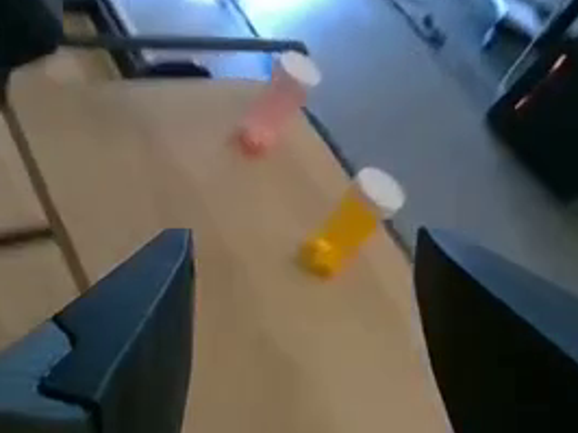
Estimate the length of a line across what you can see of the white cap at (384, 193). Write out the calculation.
Physical size ≈ 2.6 cm
Edge pixels: (360, 169), (399, 208)
Apparent size = √((399 - 360)² + (208 - 169)²) = 55 px
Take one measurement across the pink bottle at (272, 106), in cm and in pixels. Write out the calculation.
Physical size ≈ 6.6 cm
Edge pixels: (244, 148), (307, 57)
Apparent size = √((307 - 244)² + (148 - 57)²) = 111 px
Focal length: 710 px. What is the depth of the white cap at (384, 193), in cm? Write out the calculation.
Distance = focal length · physical size / apparent size = 710 · 2.6 / 55 = 33.6 cm
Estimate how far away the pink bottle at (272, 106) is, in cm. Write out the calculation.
Distance = focal length · physical size / apparent size = 710 · 6.6 / 111 = 42.2 cm
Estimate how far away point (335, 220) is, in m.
0.360
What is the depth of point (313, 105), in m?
2.364
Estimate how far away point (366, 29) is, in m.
2.916
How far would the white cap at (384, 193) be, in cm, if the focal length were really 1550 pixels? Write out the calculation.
Distance = focal length · physical size / apparent size = 1550 · 2.6 / 55 = 73.3 cm
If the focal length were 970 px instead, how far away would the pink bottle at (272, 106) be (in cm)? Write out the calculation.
Distance = focal length · physical size / apparent size = 970 · 6.6 / 111 = 57.7 cm
